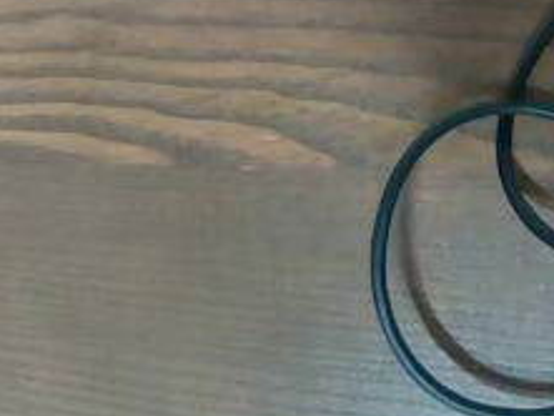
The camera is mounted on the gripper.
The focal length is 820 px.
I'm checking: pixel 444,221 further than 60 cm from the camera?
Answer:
no
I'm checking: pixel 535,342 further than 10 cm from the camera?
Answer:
yes
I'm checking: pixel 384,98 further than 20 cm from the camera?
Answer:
yes
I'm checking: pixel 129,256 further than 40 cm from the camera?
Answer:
no
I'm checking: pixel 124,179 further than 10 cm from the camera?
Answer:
yes
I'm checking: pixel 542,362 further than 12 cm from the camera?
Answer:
yes
